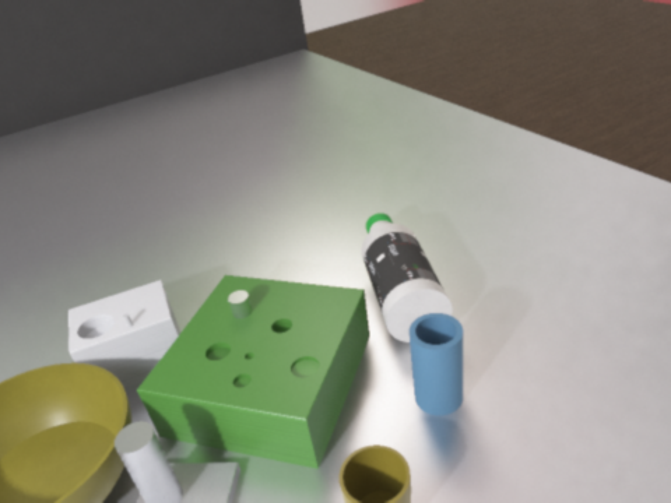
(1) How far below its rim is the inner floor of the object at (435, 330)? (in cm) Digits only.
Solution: 6.9
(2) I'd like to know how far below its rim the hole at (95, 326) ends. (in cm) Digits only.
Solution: 1.3
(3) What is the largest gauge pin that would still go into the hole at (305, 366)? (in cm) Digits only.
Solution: 2.2
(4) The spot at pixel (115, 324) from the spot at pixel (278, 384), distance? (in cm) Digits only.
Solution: 16.7
